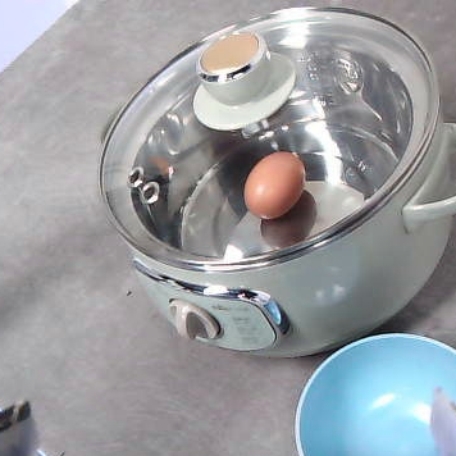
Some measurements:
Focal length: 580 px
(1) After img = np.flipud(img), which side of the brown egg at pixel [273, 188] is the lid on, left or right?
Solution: right
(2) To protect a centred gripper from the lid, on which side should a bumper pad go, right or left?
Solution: right
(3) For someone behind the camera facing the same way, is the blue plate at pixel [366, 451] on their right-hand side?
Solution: yes
